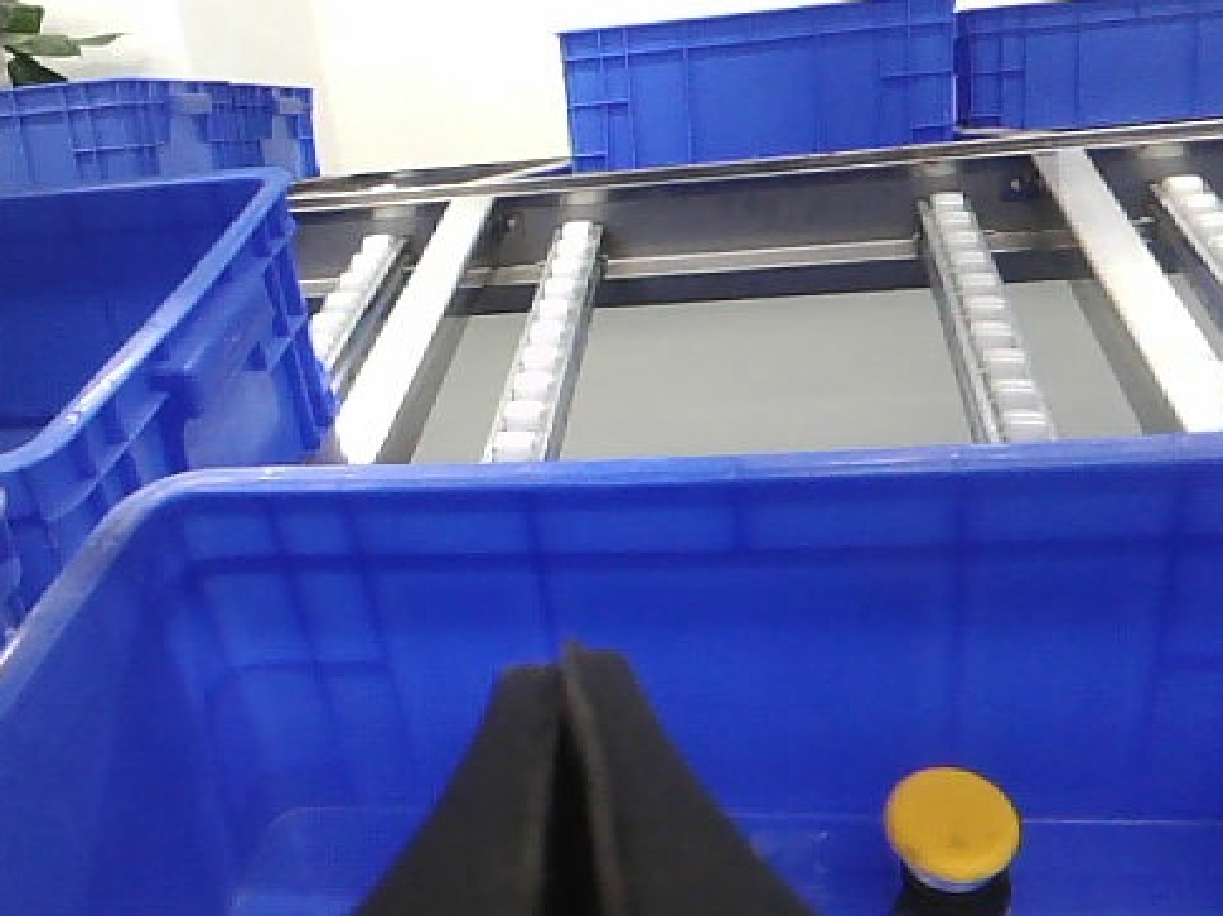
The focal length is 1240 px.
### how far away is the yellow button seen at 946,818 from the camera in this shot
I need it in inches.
14.9 in or so.

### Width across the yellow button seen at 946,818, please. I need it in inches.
Roughly 1.5 in.

